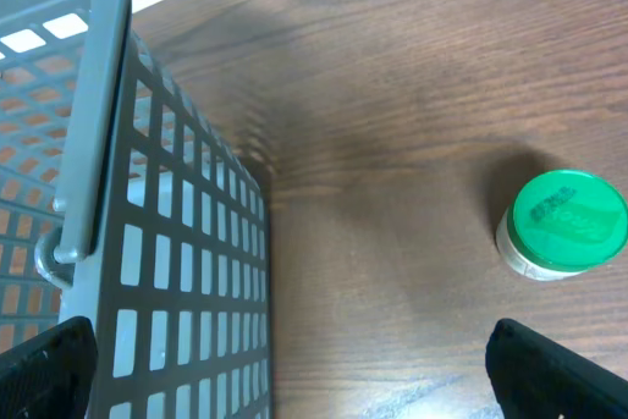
25 cm forward along the gripper axis — would that still leave it short of the green-lidded jar at 565,227? Return JSON. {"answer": false}
Where is the grey basket at 65,158 vertically relative to where my hand is pointing, in the wrist camera image? Report lengths in centimetres. Return JSON. Count up as positive. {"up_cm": 3}
In which direction and by how much should the end effector translate sideways to align with the green-lidded jar at 565,227? Report lengths in centimetres. Return JSON. Positive means right. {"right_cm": 17}
How far must the end effector move forward until its tips are level with the grey basket at 65,158? Report lengths in centimetres. Return JSON. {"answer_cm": 6}
Exercise: find the lateral displacement from the fingertips to the grey basket at 65,158. Report lengths in centimetres. Return JSON. Use signs: + is right. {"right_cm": -8}
